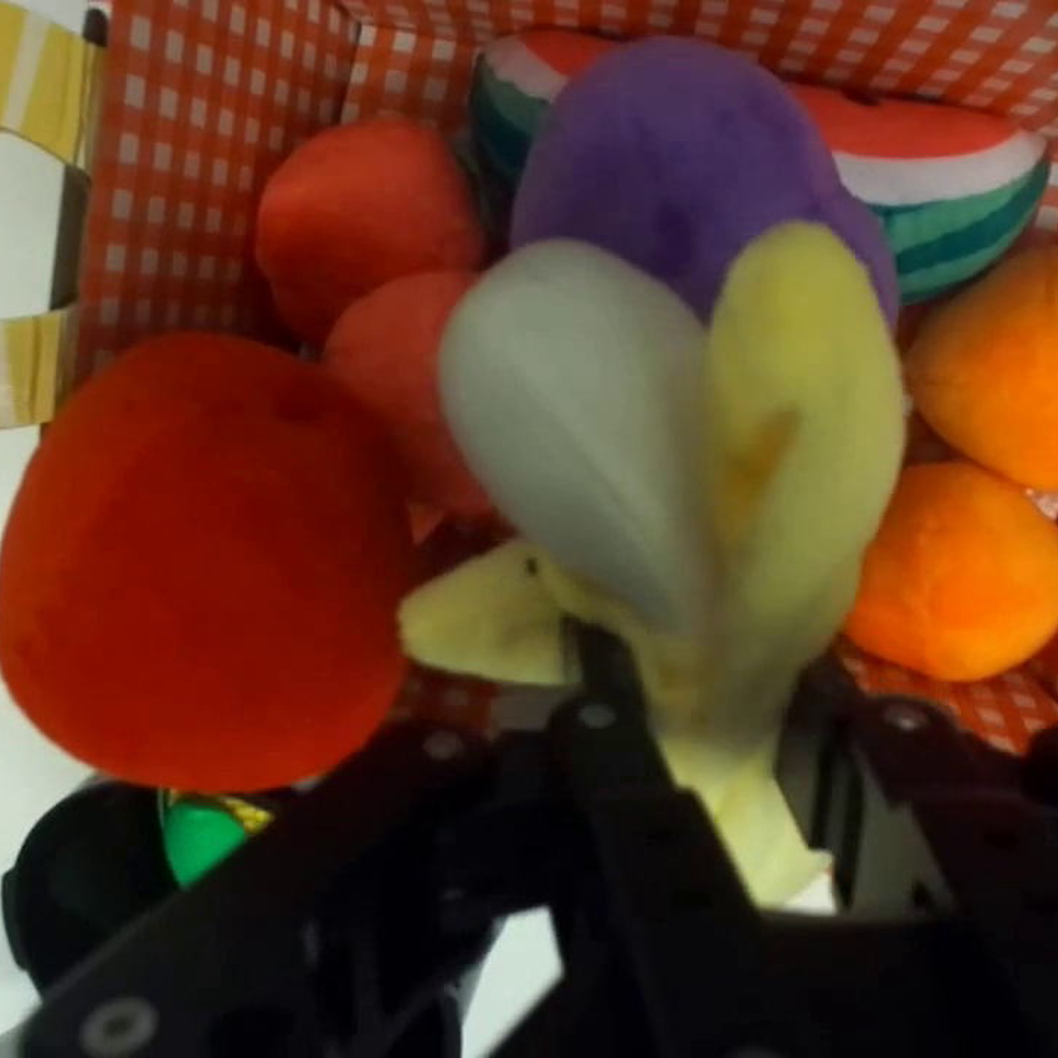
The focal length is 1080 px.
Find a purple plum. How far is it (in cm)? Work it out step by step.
Pixel: (698, 149)
Opposite edges: (545, 122), (888, 250)
Size in the image = √((888 - 545)² + (250 - 122)²) = 366 px
Actual size ≈ 6.6 cm
Distance from the camera = focal length × actual size / size in the image = 1080 × 6.6 / 366 = 19.5 cm
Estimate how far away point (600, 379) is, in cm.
14.4
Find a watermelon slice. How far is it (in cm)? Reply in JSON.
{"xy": [949, 178], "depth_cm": 22.9}
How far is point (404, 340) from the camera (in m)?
0.21
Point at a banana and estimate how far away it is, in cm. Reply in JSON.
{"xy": [588, 418], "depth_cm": 14.3}
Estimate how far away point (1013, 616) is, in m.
0.25
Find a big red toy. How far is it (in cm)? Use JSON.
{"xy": [199, 572], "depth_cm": 16.2}
